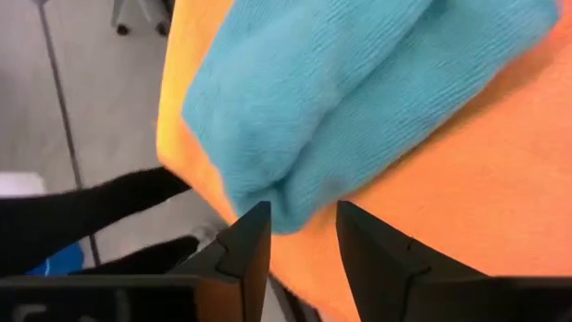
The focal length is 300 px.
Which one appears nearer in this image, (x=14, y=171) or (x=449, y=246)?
(x=449, y=246)

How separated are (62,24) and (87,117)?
32.32 inches

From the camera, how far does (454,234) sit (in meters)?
0.110

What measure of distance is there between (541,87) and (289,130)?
0.279 ft

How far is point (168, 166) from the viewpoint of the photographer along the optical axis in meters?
0.194

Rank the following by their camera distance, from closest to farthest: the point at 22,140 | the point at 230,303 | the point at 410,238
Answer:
the point at 230,303
the point at 410,238
the point at 22,140

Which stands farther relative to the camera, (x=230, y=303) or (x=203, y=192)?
(x=203, y=192)

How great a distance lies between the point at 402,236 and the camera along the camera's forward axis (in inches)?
3.04

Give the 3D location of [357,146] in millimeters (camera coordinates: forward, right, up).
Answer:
(118, 28, 6)

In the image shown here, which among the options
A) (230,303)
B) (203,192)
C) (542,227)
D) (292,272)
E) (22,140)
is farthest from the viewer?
(22,140)

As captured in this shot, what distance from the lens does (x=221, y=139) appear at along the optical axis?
0.419ft

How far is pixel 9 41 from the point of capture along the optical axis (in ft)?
8.607

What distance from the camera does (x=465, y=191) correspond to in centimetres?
10.9

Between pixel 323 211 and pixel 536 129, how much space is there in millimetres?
82

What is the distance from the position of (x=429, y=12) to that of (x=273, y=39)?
59 mm

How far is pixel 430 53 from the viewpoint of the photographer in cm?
10.8

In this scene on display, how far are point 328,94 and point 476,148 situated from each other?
56 millimetres

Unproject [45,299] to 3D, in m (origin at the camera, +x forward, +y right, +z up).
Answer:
(0.035, -0.028, -0.016)

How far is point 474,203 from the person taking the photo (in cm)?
10.7

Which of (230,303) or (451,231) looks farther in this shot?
(451,231)

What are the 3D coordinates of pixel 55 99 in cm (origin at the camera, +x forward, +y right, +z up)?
(212.8, -167.4, 44.8)

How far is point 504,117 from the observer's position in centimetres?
10.4

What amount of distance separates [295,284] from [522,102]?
0.114m
